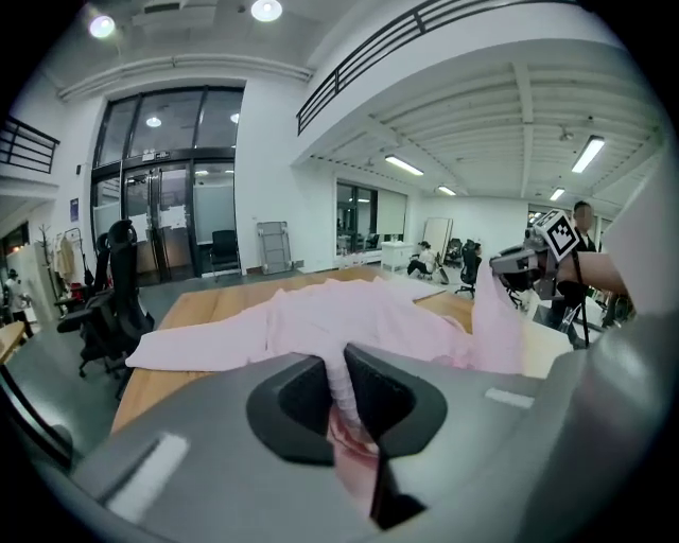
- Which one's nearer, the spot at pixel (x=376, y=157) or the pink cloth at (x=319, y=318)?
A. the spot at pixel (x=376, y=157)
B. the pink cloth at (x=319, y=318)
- B
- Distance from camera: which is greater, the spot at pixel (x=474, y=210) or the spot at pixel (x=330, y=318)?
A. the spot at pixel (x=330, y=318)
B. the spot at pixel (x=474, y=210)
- B
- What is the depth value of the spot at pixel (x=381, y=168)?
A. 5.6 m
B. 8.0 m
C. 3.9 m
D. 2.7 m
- C
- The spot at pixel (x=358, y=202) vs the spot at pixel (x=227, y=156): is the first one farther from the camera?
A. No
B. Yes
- B
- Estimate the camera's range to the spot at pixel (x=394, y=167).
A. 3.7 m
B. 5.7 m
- A
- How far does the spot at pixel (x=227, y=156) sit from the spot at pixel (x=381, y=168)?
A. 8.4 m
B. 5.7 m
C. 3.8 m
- C
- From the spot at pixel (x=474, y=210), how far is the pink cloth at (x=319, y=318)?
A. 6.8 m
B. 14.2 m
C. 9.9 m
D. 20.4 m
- A
